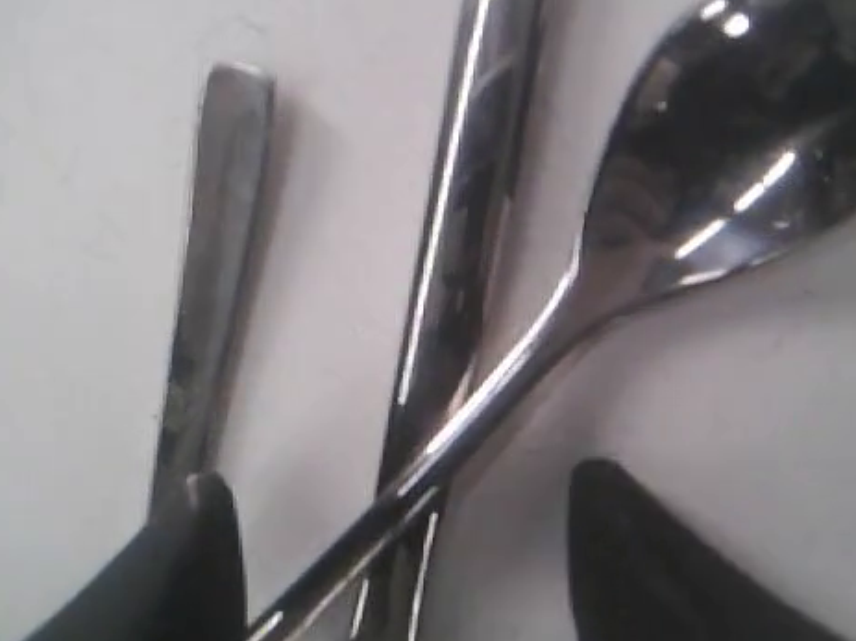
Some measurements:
The gripper is, relative to the spoon at (764,89) in this image, on the left.
The horizontal direction the knife at (450,292) must move in the image to reach the spoon at (764,89) is right.
Toward the spoon at (764,89), the knife at (450,292) must move in the image in this vertical direction: up.
